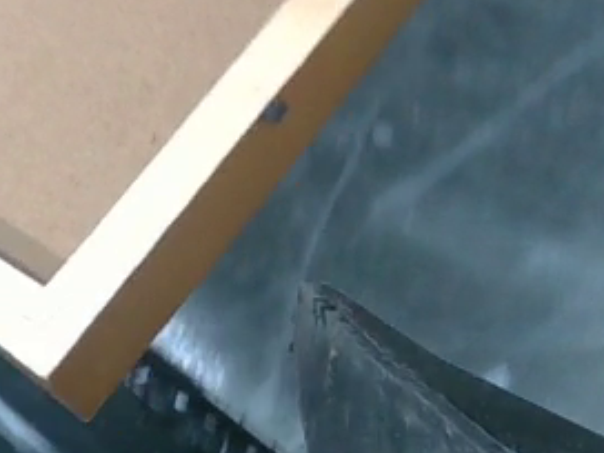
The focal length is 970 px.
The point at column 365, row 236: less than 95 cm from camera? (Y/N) Y
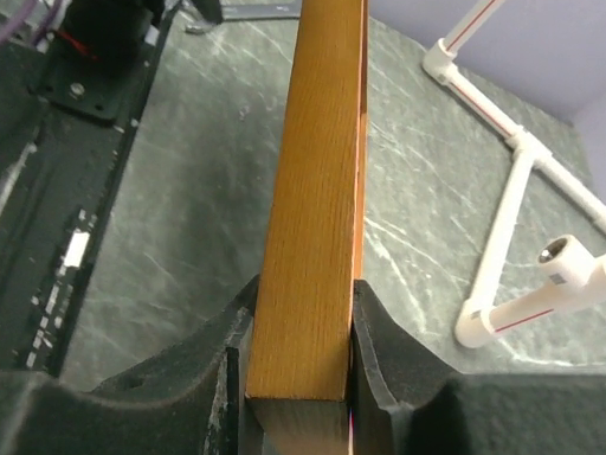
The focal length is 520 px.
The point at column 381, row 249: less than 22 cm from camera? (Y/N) N
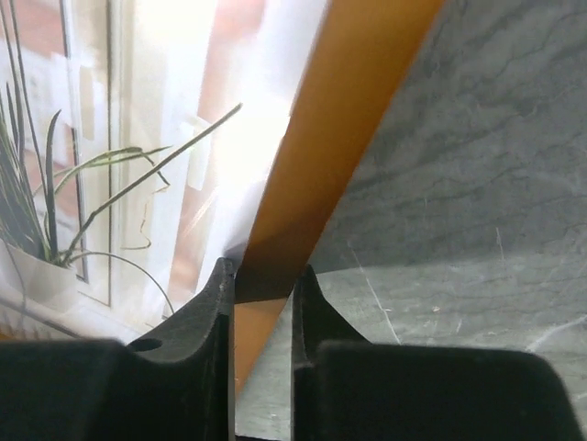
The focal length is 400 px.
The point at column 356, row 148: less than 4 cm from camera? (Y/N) N
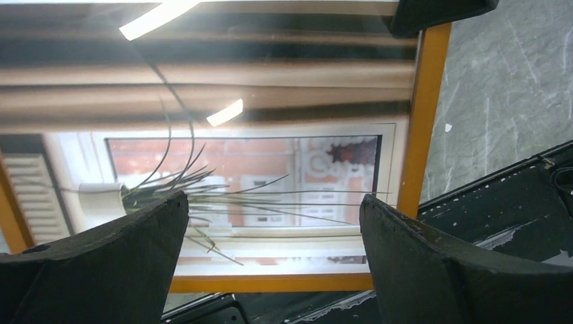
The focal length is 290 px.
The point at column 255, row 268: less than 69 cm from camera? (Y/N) Y
